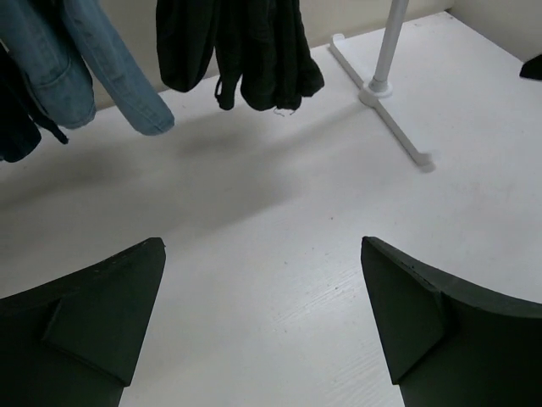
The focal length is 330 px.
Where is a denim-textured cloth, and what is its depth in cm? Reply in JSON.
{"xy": [96, 38], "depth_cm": 25.1}
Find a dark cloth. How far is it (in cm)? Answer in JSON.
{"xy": [257, 37], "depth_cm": 34.5}
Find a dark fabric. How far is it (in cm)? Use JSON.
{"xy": [529, 65], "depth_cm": 26.7}
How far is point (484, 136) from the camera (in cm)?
56.9
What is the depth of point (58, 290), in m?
0.087
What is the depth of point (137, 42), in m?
0.563
